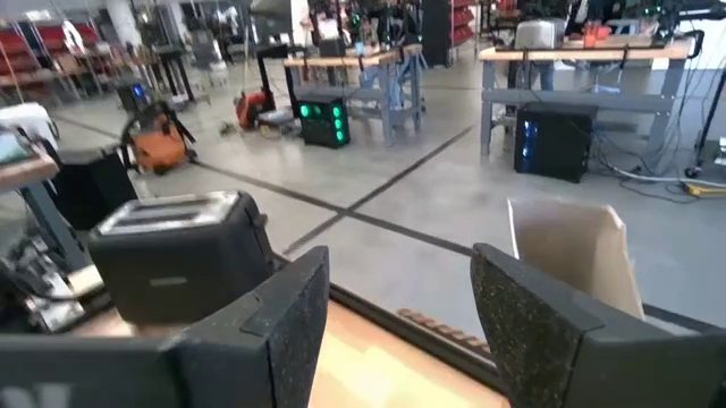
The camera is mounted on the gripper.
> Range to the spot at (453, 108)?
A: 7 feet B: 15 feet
B
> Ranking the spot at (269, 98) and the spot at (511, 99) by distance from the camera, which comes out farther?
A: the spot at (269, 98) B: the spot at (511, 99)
A
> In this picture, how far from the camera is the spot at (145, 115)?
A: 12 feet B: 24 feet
A
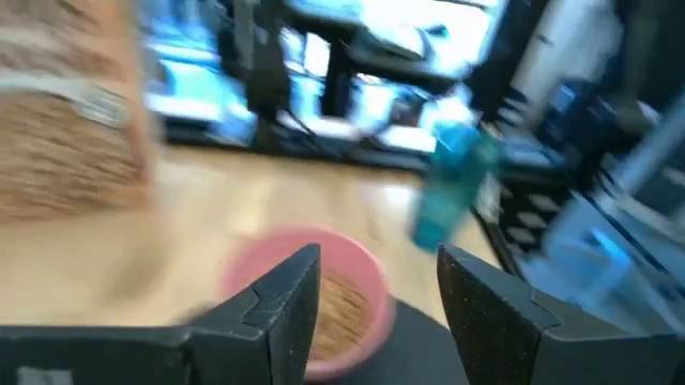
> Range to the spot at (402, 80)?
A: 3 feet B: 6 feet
A
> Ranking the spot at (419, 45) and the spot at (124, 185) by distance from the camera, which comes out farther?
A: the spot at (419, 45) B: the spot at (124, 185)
A
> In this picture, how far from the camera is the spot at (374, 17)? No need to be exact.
3 feet.
